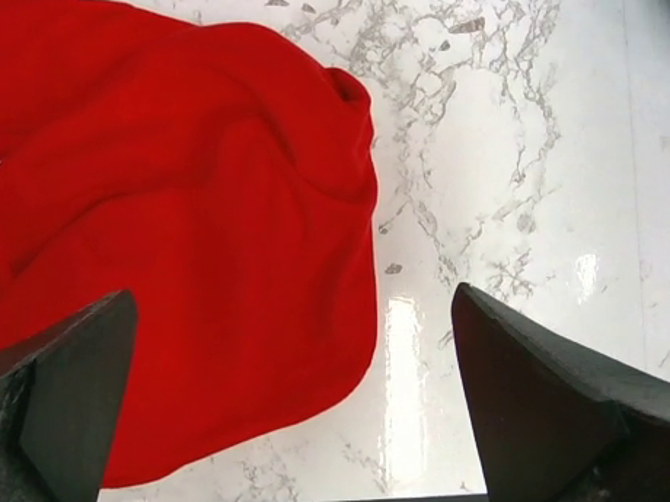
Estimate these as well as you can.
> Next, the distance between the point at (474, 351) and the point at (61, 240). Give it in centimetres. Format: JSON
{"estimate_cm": 22.3}
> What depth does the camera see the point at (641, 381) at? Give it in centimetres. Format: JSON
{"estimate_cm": 9.0}
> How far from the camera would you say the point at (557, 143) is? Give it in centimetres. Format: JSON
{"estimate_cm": 38.2}
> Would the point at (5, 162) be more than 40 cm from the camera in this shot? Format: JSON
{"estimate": false}
